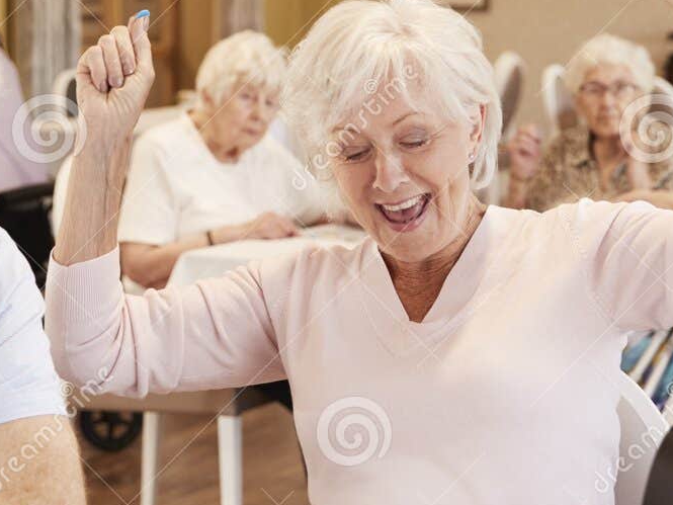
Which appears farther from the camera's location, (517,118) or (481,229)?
(517,118)

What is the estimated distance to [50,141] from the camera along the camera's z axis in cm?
781

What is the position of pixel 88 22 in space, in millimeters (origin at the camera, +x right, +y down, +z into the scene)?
(-1496, -1393, 10737)

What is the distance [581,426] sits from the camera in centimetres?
195

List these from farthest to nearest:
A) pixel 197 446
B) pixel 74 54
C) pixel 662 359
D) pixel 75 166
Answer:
1. pixel 74 54
2. pixel 197 446
3. pixel 662 359
4. pixel 75 166

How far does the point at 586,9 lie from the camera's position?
1181 centimetres

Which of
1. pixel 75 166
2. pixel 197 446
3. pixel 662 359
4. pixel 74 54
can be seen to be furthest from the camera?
pixel 74 54

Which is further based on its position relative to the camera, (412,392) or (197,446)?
(197,446)

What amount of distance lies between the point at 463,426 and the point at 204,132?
2655 mm

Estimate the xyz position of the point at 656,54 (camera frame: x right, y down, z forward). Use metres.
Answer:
(2.15, -1.34, 11.53)

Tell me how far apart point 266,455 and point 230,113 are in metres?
1.16

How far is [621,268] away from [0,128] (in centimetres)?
342

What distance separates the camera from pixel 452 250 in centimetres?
202

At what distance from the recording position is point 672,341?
364 cm

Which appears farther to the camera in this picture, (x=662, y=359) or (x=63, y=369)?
(x=662, y=359)

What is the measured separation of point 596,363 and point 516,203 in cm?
284

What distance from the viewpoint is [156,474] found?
14.4 ft

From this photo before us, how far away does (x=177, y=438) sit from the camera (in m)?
5.35

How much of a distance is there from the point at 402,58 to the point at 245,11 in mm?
9727

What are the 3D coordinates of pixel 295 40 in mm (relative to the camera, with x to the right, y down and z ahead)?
(-302, -1568, 12957)

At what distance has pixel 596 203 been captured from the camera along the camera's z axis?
2.06m

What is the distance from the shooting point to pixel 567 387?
1.94 meters
